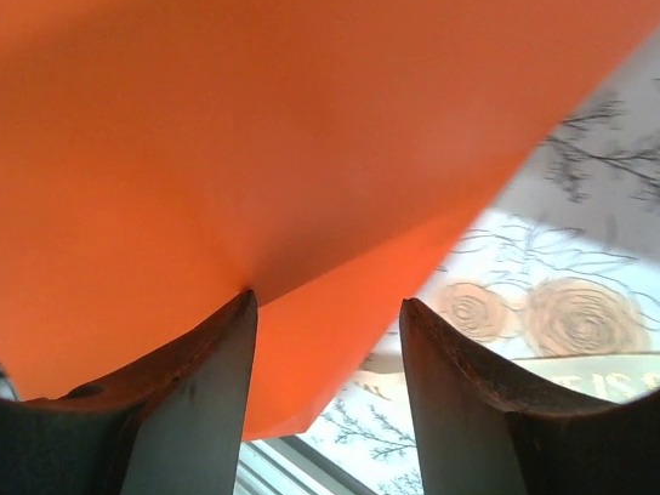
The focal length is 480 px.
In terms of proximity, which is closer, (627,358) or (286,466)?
(627,358)

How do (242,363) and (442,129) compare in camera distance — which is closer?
(242,363)

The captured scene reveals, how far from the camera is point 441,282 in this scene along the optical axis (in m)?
0.196

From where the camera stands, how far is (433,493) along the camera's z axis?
0.326 ft

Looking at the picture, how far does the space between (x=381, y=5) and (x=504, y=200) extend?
7.9 centimetres

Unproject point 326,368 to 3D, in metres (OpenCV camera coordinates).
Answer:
(-0.001, 0.053, 0.211)

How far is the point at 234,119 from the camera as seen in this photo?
13.6 cm

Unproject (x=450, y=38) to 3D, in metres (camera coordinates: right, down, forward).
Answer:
(0.034, -0.060, 0.134)

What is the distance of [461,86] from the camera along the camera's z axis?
0.466 feet

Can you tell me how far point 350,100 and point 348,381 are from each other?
163mm

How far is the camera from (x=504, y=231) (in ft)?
0.564

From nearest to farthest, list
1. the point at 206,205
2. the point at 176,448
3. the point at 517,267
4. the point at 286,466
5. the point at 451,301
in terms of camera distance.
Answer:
the point at 176,448, the point at 206,205, the point at 517,267, the point at 451,301, the point at 286,466

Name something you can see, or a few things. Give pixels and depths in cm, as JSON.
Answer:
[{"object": "paper", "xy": [245, 102], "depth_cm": 13.4}, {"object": "ribbon", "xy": [604, 375], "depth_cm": 16.7}]

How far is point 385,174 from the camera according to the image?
15.4 centimetres

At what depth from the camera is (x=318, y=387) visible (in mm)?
220

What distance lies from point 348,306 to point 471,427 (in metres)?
0.114

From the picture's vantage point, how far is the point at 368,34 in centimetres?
13.1

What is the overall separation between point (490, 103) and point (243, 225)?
0.282ft
